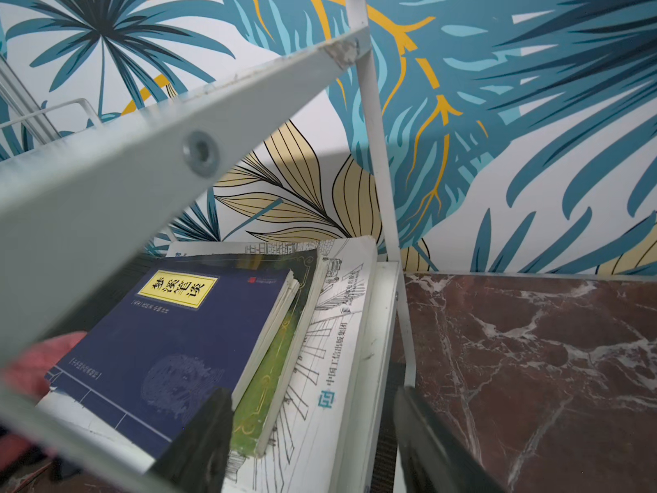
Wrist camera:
### Tell me which of the surface at <499, 273> and the surface at <476, 375> sits nearer to the lens.
The surface at <476, 375>.

### Give me the depth of the surface at <580, 364>. Use meters.
0.327 m.

### distance from camera to the surface at <276, 157>, in meters?
0.472 m.

### Determine whether the surface at <71, 41> is located at a distance greater than 0.77 m from the camera. Yes or no?
No.

